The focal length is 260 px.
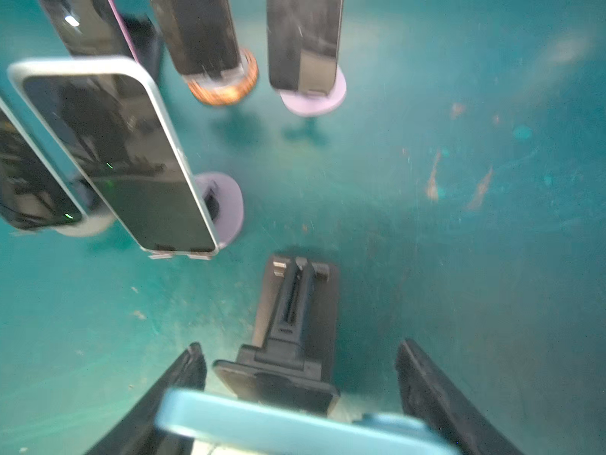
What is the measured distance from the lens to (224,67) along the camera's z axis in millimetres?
272

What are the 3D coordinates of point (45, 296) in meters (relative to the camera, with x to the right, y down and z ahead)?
(-0.256, 0.064, 0.251)

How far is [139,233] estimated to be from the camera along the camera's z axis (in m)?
0.208

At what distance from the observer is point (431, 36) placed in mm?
323

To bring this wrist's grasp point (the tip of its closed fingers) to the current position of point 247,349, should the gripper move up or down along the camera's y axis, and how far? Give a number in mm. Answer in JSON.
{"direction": "down", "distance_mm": 22}

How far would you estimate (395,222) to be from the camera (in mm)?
254

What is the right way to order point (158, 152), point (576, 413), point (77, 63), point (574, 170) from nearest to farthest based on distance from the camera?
point (77, 63)
point (158, 152)
point (576, 413)
point (574, 170)

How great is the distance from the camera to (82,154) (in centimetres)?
14.9

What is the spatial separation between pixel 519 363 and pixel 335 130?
0.257m

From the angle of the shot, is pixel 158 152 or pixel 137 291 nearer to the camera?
pixel 158 152

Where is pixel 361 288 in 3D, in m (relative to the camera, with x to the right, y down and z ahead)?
(0.053, 0.051, 0.239)

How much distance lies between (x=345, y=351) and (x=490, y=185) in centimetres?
20.7

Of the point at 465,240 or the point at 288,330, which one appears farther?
the point at 465,240

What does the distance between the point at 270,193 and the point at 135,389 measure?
0.663ft

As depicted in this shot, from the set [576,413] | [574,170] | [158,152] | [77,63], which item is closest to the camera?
[77,63]

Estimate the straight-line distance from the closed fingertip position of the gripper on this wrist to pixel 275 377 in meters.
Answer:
0.049

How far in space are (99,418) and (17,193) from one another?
18.8cm

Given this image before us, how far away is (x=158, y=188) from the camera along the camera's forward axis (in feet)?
0.550

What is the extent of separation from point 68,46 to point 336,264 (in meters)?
0.373

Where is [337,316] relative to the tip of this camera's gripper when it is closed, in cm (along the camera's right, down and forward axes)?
(3.4, 2.9, 13.5)

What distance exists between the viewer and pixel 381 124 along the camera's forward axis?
11.33 inches

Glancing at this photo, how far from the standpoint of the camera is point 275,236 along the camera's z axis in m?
0.257

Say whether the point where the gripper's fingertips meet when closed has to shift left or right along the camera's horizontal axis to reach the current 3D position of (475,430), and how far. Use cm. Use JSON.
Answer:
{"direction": "right", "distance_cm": 4.3}

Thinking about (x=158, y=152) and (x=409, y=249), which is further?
(x=409, y=249)

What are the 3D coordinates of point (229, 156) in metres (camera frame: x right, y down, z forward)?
(-0.085, -0.078, 0.287)

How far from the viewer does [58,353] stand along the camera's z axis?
0.236 metres

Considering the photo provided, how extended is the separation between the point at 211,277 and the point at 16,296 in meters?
0.199
